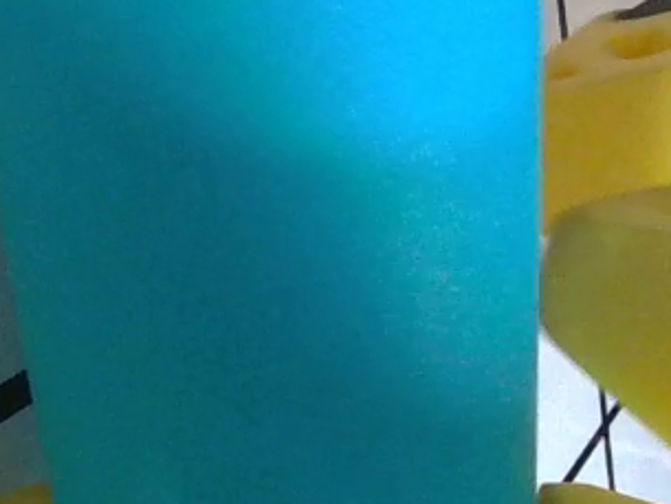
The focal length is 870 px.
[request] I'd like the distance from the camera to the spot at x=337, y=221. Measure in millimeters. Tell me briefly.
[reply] The spot at x=337, y=221 sits 60 millimeters from the camera.
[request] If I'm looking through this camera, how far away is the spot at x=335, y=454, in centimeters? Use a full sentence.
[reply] The estimated depth of the spot at x=335, y=454 from the camera is 6.6 centimeters.
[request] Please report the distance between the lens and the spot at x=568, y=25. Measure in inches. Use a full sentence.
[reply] From the viewpoint of this photo, the spot at x=568, y=25 is 8.0 inches away.
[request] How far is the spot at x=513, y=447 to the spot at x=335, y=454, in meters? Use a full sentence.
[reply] The spot at x=335, y=454 lies at a distance from the spot at x=513, y=447 of about 0.019 meters.
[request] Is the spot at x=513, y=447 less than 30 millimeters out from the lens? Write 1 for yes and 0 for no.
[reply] 0
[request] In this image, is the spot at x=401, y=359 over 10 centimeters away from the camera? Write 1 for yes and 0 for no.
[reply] 0
